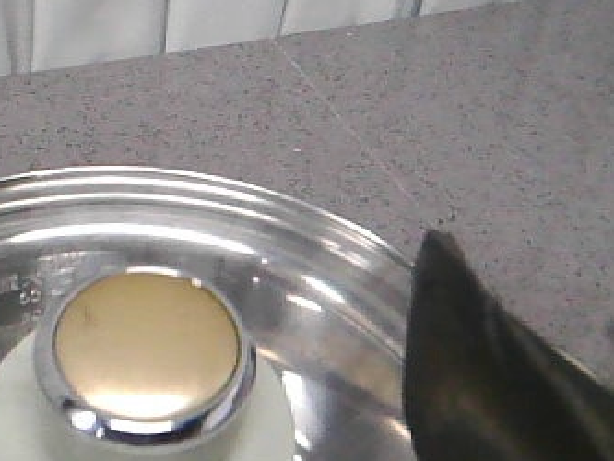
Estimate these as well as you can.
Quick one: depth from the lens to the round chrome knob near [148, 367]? 17.8 centimetres.
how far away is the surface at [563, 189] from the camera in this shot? 58.1 centimetres.
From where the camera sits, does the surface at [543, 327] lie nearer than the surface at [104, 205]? No.
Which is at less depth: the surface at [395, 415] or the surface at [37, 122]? The surface at [395, 415].
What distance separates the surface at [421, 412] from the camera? 10.8 centimetres.
